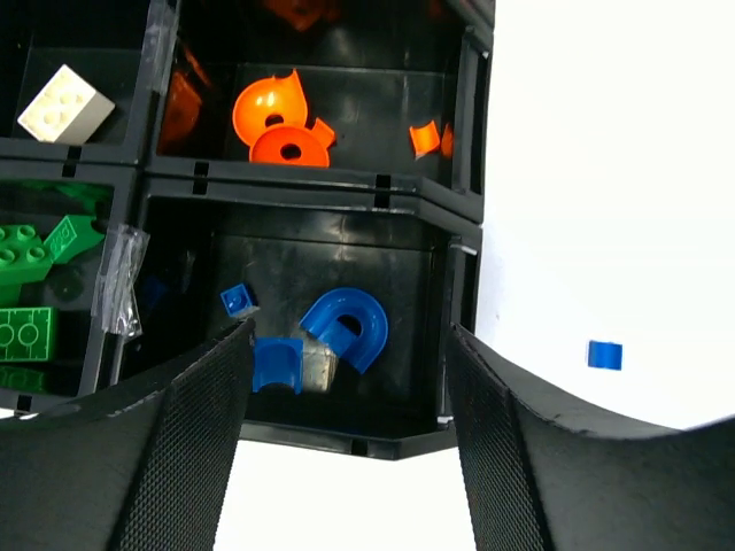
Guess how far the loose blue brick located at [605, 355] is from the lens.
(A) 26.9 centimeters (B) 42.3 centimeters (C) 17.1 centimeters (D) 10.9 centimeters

A

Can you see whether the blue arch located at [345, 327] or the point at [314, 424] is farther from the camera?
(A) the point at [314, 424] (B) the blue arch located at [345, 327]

B

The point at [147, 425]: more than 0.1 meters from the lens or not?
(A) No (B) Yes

A

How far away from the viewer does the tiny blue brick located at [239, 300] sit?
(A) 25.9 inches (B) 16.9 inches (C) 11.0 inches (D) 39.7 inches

C

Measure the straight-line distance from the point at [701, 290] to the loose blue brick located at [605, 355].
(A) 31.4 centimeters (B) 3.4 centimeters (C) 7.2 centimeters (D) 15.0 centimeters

C

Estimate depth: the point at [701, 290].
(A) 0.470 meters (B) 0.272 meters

B

